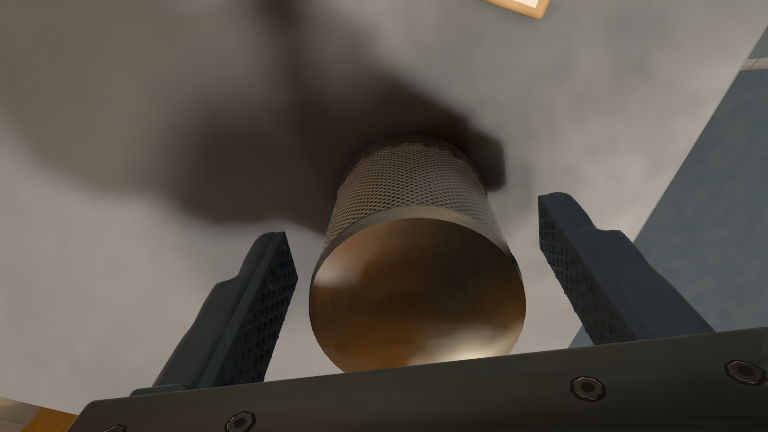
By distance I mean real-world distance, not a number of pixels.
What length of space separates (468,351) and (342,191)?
0.07m

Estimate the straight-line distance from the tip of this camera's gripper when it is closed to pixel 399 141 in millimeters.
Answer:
35

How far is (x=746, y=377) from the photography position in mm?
63

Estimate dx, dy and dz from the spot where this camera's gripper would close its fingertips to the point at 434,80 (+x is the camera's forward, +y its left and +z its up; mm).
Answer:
(5, -8, 56)

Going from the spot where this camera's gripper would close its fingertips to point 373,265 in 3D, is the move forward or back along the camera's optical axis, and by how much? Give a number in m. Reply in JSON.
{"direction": "back", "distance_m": 0.050}

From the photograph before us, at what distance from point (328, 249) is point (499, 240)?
43 millimetres

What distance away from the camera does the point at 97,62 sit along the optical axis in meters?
0.17

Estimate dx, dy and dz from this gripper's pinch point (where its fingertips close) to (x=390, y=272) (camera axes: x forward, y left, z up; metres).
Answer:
(-0.051, 0.008, -0.006)

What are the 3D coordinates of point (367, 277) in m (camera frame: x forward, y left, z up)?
(0.114, 0.004, -0.015)

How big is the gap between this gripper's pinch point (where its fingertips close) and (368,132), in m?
0.04

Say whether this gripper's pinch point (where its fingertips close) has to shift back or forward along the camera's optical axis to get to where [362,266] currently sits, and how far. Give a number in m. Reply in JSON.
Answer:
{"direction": "back", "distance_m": 0.049}

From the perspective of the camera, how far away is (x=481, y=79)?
0.550 ft

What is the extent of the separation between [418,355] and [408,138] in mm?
81

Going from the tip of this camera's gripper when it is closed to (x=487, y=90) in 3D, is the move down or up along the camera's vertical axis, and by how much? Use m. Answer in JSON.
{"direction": "up", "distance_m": 0.053}

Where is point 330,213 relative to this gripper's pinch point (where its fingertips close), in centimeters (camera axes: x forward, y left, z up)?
(2.8, 3.1, 0.9)

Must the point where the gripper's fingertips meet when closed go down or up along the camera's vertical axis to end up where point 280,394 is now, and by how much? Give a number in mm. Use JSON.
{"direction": "down", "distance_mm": 20}

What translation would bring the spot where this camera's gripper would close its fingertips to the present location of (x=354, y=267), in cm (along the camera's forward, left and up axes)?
(-4.8, 1.7, -0.5)

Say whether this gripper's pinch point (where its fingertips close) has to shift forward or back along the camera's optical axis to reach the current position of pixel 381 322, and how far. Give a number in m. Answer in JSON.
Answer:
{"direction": "back", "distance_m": 0.046}

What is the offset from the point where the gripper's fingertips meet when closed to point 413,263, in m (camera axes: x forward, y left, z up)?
(-0.052, 0.003, -0.003)

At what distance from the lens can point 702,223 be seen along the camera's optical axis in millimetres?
1084
